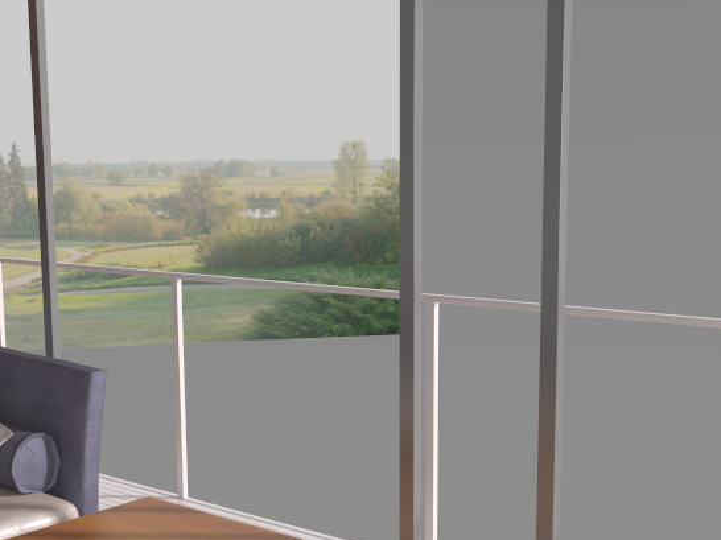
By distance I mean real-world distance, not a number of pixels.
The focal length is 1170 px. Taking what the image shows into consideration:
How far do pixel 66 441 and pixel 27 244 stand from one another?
20.3 meters

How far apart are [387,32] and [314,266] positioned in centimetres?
493

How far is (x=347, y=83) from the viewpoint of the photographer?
78.9 ft

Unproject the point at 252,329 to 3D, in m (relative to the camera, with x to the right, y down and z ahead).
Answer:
(-2.23, 1.23, 24.12)

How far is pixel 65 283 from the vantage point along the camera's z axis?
23.2 metres

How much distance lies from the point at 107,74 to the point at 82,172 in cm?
197

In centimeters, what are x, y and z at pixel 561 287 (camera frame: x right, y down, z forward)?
(51, 5, 304)

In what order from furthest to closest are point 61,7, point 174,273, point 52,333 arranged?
point 61,7, point 174,273, point 52,333

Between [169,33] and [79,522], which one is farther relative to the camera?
[169,33]

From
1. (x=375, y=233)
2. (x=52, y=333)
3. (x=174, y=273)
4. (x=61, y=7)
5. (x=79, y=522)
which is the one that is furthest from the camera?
(x=375, y=233)

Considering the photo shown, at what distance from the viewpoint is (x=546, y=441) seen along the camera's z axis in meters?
3.08

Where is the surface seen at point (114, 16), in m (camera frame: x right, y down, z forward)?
(-4.81, -4.94, 22.92)

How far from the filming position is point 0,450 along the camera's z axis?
3.50 metres

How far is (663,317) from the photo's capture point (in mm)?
3643

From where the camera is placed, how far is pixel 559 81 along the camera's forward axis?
2.98 meters

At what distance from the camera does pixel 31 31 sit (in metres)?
4.29

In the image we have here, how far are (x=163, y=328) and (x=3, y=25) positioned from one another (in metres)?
6.67

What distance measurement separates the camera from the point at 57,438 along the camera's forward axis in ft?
11.8

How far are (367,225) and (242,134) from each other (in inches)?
126

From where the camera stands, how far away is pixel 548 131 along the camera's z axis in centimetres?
301

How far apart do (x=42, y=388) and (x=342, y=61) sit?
20.8m

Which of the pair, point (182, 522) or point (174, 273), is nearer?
point (182, 522)

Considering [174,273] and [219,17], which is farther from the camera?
[219,17]
